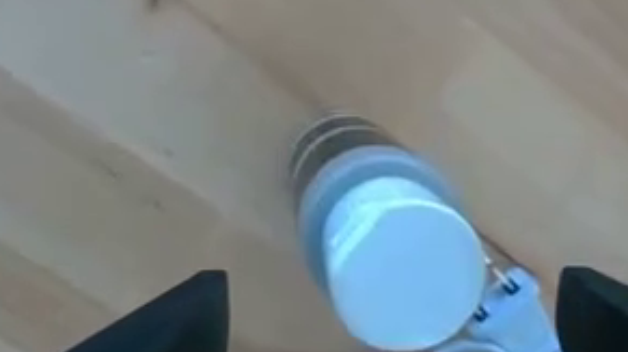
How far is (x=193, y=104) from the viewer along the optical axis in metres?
0.206

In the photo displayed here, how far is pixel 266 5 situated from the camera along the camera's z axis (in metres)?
0.202

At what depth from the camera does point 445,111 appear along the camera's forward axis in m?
0.211

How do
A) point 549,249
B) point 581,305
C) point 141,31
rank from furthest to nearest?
point 549,249 → point 141,31 → point 581,305

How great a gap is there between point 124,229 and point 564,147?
137 millimetres

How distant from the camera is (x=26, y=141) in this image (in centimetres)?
20.5

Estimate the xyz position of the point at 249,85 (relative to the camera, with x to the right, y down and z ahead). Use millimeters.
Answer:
(-19, -26, 206)

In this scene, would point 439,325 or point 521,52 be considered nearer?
point 439,325

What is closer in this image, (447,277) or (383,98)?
(447,277)

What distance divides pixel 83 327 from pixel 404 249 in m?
0.136

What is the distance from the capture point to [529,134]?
214 millimetres

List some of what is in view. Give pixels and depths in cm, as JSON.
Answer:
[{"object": "white-capped bottle", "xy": [387, 251], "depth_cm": 11.8}]

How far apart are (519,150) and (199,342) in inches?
5.96

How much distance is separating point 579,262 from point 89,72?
0.162m

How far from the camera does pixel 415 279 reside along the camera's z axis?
0.391 feet

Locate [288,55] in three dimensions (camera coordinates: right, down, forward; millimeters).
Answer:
(-7, -35, 205)

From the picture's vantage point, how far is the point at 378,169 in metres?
0.141

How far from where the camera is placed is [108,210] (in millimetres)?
211
